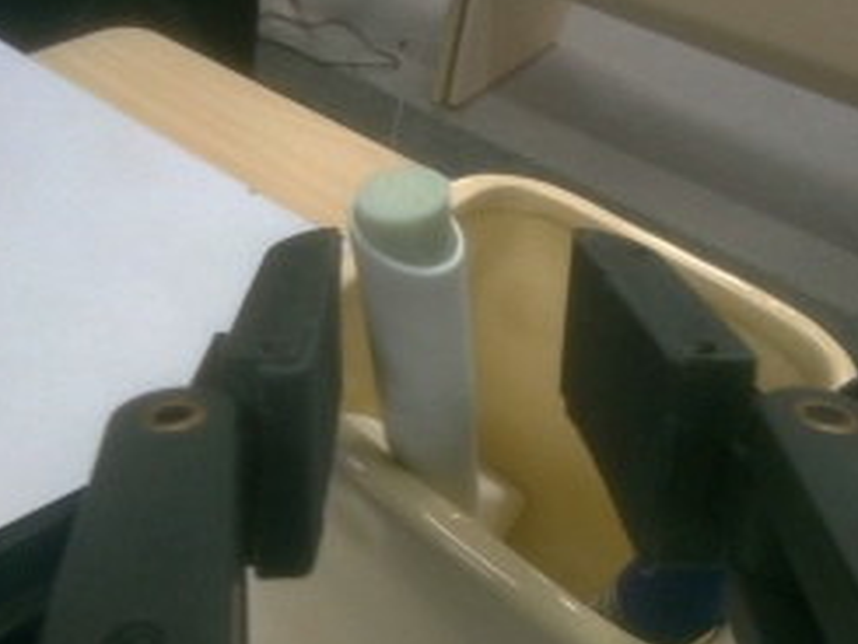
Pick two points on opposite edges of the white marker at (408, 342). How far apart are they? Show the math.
True size ≈ 1.1 cm
Endpoints: (371, 345), (469, 339)
Apparent size = √((469 − 371)² + (345 − 339)²) = 98 px
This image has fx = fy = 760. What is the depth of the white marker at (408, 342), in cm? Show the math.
Depth = focal length × true size ÷ apparent size = 760 × 1.1 ÷ 98 = 8.5 cm
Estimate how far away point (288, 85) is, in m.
1.76
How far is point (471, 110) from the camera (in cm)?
177.8
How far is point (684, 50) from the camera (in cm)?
223.7
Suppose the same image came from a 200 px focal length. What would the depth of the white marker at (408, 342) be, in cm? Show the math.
Depth = focal length × true size ÷ apparent size = 200 × 1.1 ÷ 98 = 2.2 cm
